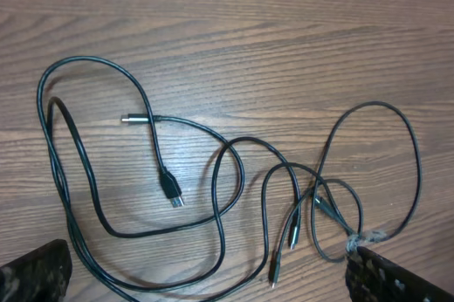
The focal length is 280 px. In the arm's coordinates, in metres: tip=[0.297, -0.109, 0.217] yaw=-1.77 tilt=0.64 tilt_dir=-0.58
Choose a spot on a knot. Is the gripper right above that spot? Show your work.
Knot: pixel (375, 236)
Spot straight below the gripper: (157, 213)
Error right in the image ≈ 0.291 m
Error up in the image ≈ -0.032 m
Image right, in the arm's axes = (cos(yaw), sin(yaw)) = (cos(-1.77), sin(-1.77)) = (-0.198, -0.980)
Image up, in the arm's axes = (-sin(yaw), cos(yaw)) = (0.980, -0.198)
Move = error right * image right + error up * image up = 0.291 * (-0.198, -0.980) + (-0.032) * (0.980, -0.198) = (-0.089, -0.279) m
Target = tip + move = (0.297, -0.109) + (-0.089, -0.279) = (0.208, -0.388) m
Distance to move = sqrt((-0.089)^2 + (-0.279)^2) = 0.293 m
Lined up (within 0.02 m)? 0.293 >= 0.02, so no
